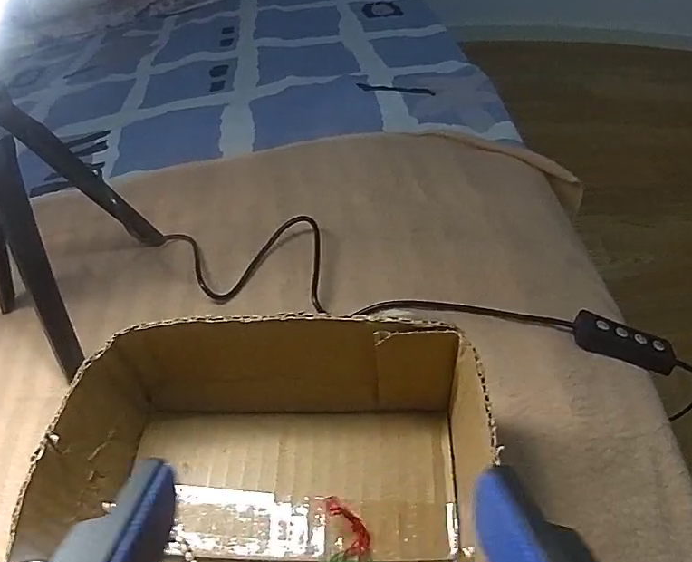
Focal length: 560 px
Is the distance from the camera to point 173,174 smaller than the distance from the camera to point 366,404? (Y/N)
N
Estimate depth: point 49,93. Roughly is fine.
about 70 centimetres
Okay, point 490,457 versus point 523,519: which one's closer to the camera?
point 523,519
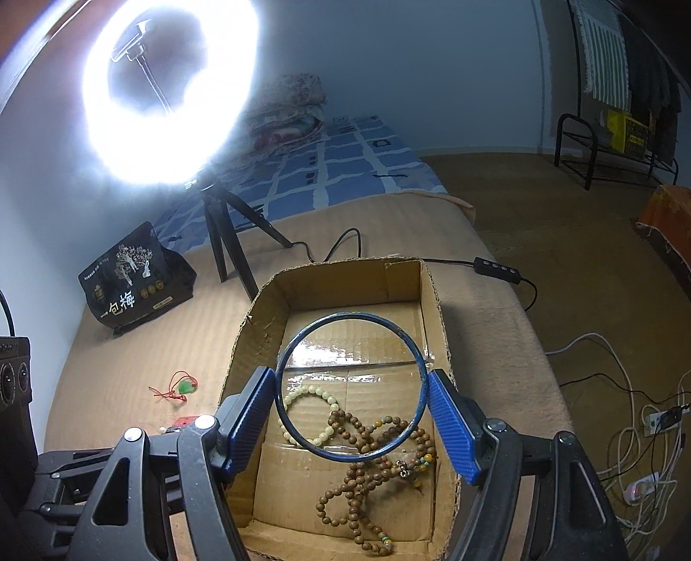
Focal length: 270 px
Is the distance from the camera to point 235,360 smaller than the distance from the camera to point 382,457? (Y/N)
N
Estimate depth: point 554,380. Roughly is fine.
about 20 centimetres
Okay, point 354,85 versus point 290,138: which one's closer to the camera?
point 290,138
